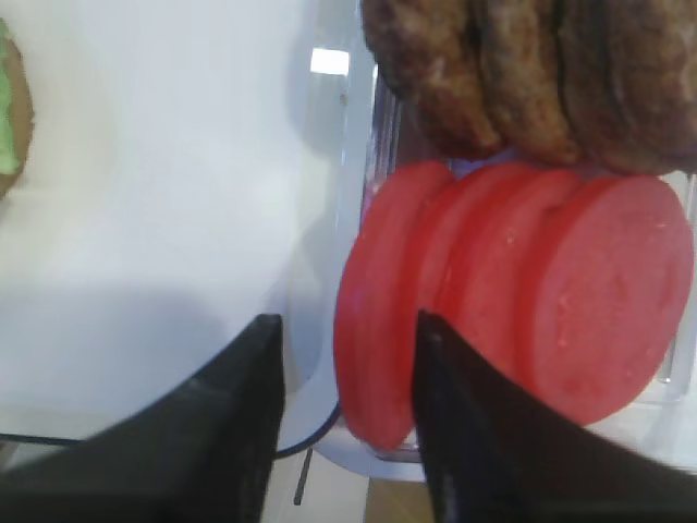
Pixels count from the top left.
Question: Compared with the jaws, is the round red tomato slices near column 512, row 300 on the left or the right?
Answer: Right

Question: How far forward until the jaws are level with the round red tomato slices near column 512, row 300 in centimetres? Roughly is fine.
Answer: 3 cm

